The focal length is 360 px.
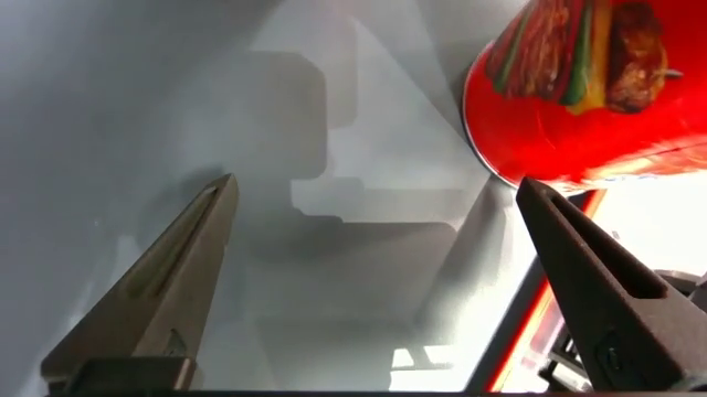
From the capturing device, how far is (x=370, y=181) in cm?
13.9

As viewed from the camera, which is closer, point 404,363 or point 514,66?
point 514,66

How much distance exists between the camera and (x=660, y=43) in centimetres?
6.9

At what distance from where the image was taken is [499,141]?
0.415ft

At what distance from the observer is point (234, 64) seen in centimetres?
14.2

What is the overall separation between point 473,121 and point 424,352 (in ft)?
0.29

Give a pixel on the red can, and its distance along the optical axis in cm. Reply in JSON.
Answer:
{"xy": [586, 99], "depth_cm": 8.7}

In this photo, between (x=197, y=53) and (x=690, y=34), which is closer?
(x=690, y=34)

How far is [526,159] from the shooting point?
12.1 cm

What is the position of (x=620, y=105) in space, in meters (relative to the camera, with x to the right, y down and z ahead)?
(0.061, -0.022, 0.080)

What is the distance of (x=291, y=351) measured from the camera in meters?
0.13

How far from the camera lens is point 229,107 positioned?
0.462ft

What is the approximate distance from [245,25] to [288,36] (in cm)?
1.8

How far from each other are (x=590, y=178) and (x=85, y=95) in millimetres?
184

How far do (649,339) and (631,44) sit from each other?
2.33 inches

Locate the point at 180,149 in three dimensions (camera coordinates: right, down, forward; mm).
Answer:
(-66, -21, 139)

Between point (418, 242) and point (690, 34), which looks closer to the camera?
point (690, 34)

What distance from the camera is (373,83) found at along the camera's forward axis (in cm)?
14.1
